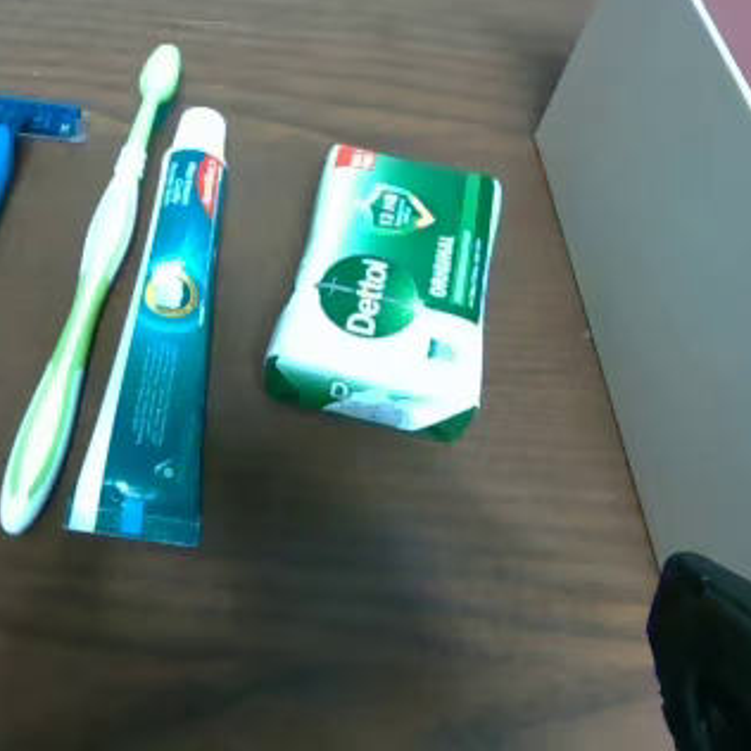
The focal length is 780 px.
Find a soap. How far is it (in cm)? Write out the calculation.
Pixel: (374, 355)
Endpoints: (301, 268), (484, 311)
Size in pixels = √((484 − 301)² + (311 − 268)²) = 188 px
Physical size ≈ 5.2 cm
Depth = focal length × physical size ÷ size in pixels = 780 × 5.2 ÷ 188 = 21.6 cm
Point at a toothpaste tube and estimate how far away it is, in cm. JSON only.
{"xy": [136, 481], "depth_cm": 19.9}
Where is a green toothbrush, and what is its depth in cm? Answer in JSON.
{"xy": [41, 440], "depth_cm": 20.4}
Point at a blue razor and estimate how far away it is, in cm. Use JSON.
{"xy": [10, 117], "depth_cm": 27.4}
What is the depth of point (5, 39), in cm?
31.1
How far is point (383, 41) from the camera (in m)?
0.33
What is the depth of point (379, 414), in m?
0.21
